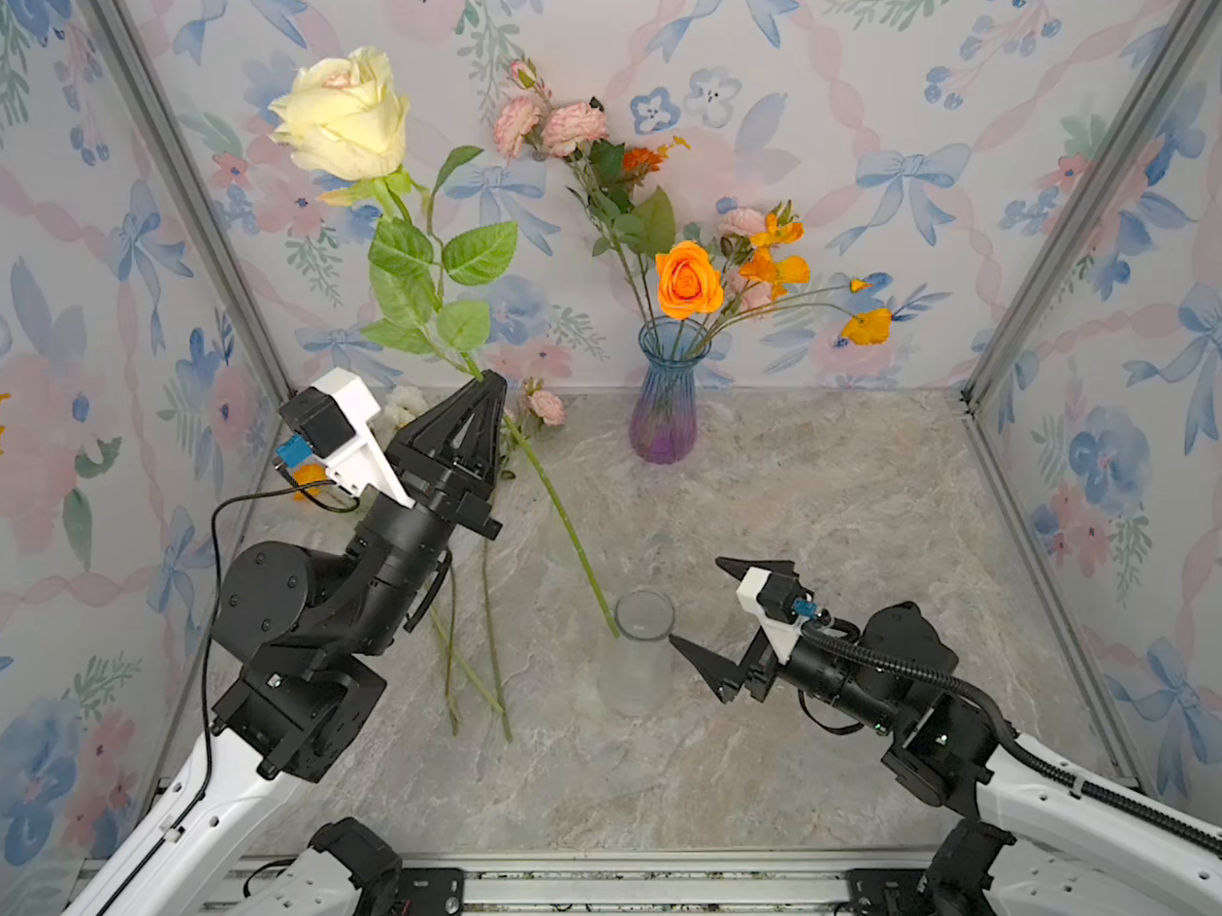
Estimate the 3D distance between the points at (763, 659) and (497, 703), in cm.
38.0
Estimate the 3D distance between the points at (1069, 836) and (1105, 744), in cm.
47.6
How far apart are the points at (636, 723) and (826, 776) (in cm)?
22.8
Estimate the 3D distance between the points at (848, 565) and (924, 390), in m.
0.415
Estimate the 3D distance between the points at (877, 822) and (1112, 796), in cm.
35.7
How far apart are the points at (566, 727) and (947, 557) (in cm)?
59.4
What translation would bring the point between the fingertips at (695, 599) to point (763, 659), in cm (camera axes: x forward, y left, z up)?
-7.7, -4.9, -4.0
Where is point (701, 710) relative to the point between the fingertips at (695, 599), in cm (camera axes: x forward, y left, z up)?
17.5, -3.3, -16.9
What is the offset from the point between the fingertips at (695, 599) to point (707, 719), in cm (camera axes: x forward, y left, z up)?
16.8, -3.9, -17.8
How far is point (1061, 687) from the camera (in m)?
0.917
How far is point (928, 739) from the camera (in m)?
0.596
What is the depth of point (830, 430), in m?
1.192
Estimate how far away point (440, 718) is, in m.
0.887
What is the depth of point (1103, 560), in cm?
97.5
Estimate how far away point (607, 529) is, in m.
1.064
